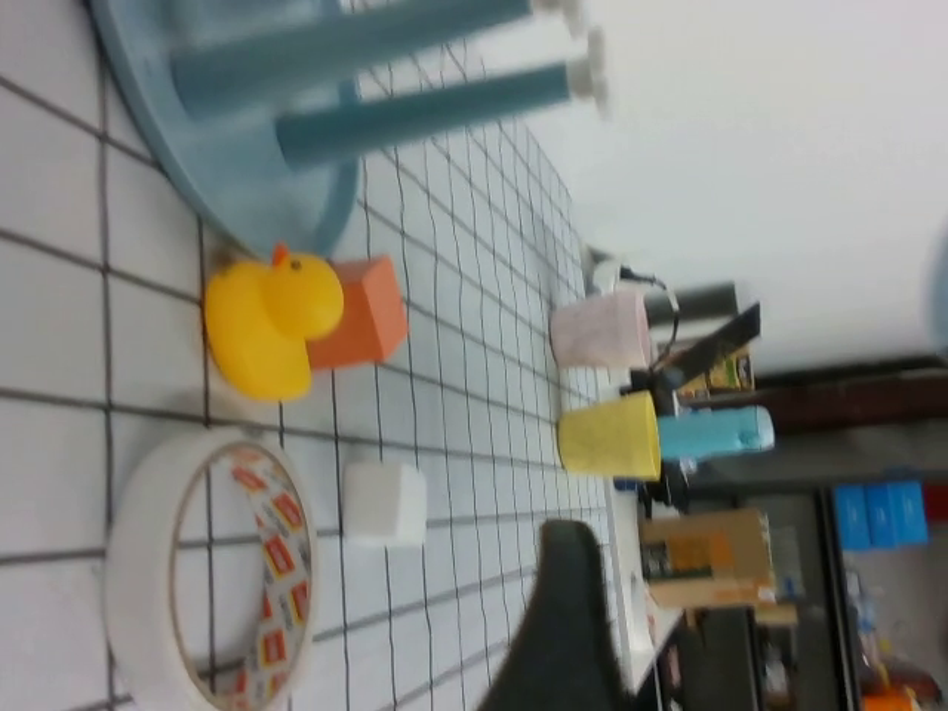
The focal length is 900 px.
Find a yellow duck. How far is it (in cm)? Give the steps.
Pixel: (268, 317)
Edges: (253, 397), (285, 251)
Apparent size = sqrt((285 - 253)^2 + (397 - 251)^2) = 149 px
Actual size: about 5.4 cm
Distance from the camera = focal length * actual size / apparent size = 900 * 5.4 / 149 = 32.6 cm
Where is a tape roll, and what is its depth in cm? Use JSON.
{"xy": [209, 569], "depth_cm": 29.9}
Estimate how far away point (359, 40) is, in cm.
30.2
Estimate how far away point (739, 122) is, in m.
0.935
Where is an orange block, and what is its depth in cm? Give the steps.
Pixel: (363, 310)
Edges: (347, 261), (361, 363)
Apparent size = sqrt((361 - 347)^2 + (363 - 261)^2) = 103 px
Actual size: about 4.4 cm
Distance from the camera = focal length * actual size / apparent size = 900 * 4.4 / 103 = 38.4 cm
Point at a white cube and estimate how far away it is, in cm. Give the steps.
Pixel: (387, 502)
Edges: (385, 459), (385, 547)
Apparent size = 547 - 459 = 88 px
Actual size: about 3.8 cm
Distance from the camera = focal length * actual size / apparent size = 900 * 3.8 / 88 = 38.9 cm
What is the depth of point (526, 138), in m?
0.892
